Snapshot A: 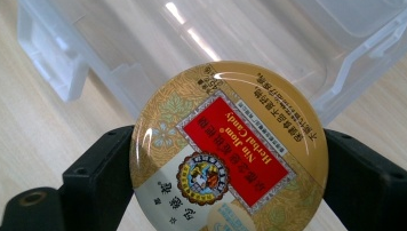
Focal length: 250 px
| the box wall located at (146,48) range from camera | 25cm |
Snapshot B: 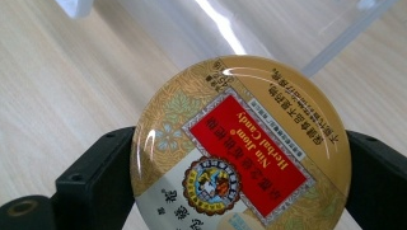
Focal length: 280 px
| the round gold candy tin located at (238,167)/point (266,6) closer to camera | the round gold candy tin located at (238,167) |
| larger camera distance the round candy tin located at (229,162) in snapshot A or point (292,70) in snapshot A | point (292,70) in snapshot A |
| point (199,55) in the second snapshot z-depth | 23cm |
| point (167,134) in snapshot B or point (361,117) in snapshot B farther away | point (361,117) in snapshot B |
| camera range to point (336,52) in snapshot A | 27cm |
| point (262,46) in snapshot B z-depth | 24cm |
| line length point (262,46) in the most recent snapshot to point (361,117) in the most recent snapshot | 10cm |
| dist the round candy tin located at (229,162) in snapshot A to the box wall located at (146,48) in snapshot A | 20cm |
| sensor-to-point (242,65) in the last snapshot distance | 8cm |
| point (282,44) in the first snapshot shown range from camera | 26cm |
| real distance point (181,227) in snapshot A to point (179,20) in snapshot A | 23cm |
